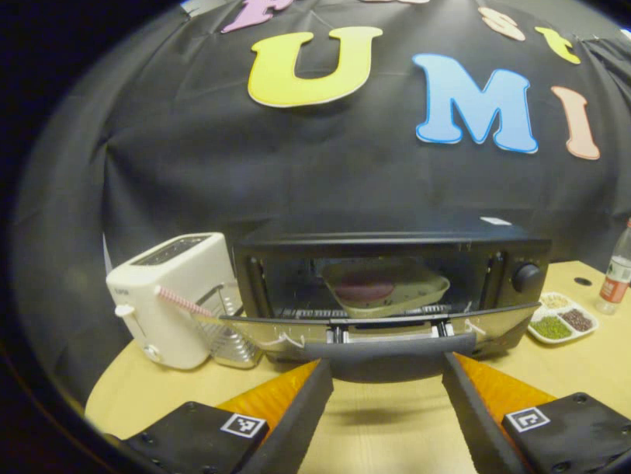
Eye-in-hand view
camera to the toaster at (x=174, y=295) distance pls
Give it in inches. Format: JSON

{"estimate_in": 11.0}

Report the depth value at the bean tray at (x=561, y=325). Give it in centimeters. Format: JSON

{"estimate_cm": 23.9}

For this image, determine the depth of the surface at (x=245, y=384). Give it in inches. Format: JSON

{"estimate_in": 11.2}

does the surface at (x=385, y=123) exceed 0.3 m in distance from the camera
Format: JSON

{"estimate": true}

